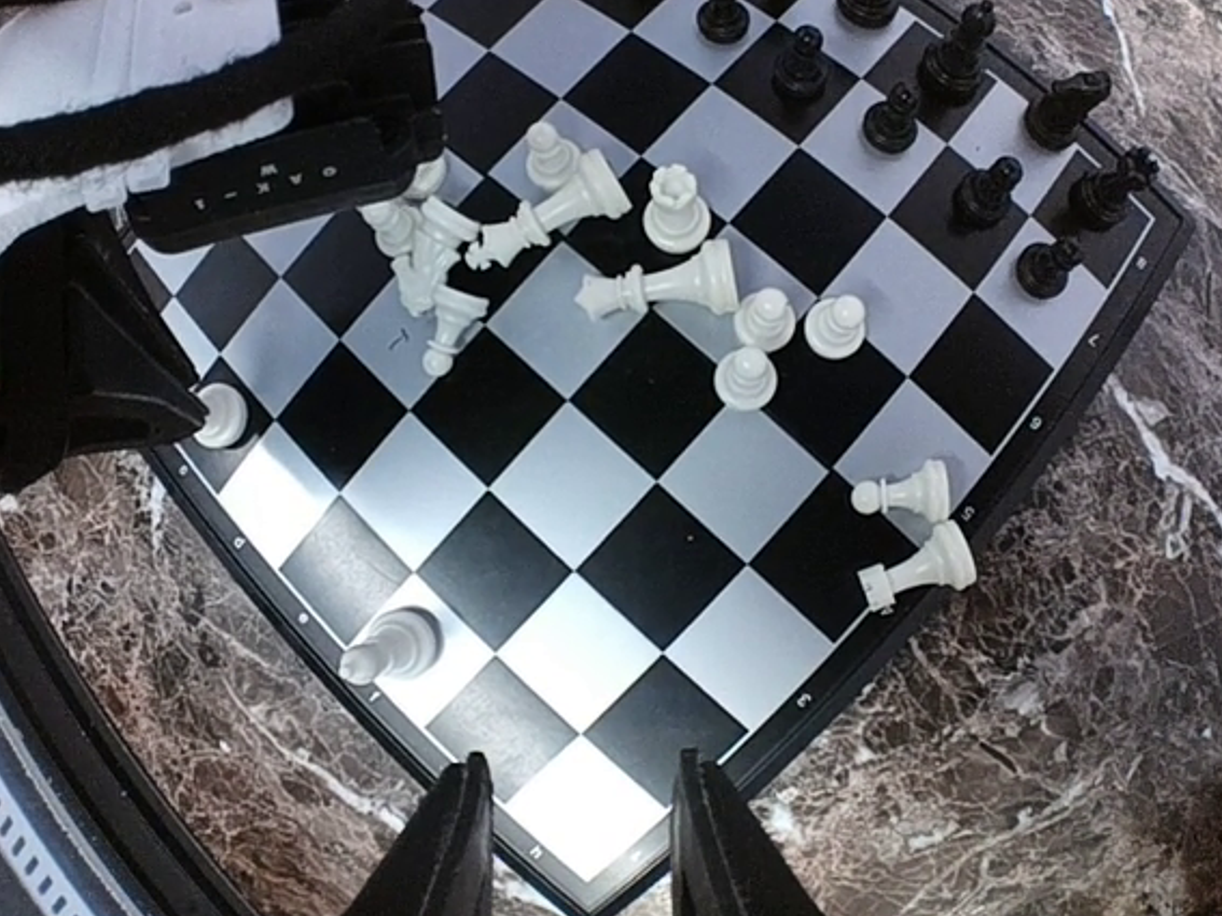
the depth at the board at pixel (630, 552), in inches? 7.4 inches
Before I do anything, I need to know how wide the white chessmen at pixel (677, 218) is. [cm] 1.6 centimeters
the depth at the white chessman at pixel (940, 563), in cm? 16.2 centimeters
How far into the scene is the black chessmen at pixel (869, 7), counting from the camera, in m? 0.186 meters
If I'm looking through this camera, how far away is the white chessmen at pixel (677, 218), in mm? 184 millimeters
